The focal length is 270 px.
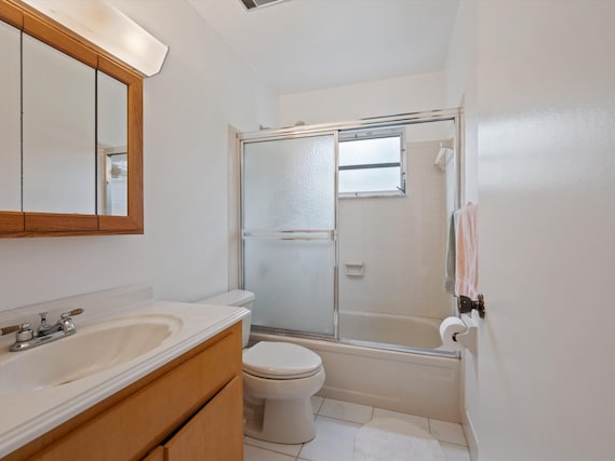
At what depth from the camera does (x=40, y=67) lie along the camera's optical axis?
97 centimetres

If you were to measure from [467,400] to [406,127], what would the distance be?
7.06ft

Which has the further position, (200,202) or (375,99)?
(375,99)

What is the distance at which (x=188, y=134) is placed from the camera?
169 centimetres

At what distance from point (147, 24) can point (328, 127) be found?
1.17 metres

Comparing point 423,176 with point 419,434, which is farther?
point 423,176

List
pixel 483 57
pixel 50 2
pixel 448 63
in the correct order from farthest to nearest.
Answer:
1. pixel 448 63
2. pixel 50 2
3. pixel 483 57

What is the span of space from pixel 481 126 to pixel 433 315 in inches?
77.5

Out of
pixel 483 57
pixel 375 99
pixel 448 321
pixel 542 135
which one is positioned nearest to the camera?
pixel 542 135

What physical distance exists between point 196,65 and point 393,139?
1737 mm

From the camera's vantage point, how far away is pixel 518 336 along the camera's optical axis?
22.6 inches

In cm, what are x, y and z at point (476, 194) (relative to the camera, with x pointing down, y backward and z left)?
(-18, -133, -84)

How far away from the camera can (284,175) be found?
85.1 inches

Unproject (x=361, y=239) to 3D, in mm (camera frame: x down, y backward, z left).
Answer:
(83, -2634, -529)

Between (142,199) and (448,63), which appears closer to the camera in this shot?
(142,199)

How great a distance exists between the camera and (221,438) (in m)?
0.98

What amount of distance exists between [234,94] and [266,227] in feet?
3.45

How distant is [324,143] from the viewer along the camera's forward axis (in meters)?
2.05

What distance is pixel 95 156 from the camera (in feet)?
3.70

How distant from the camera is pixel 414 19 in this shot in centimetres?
179

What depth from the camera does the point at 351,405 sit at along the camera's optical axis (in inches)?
72.5

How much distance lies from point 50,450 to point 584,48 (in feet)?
3.60

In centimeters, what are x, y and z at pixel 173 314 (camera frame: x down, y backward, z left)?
(34, -113, 53)
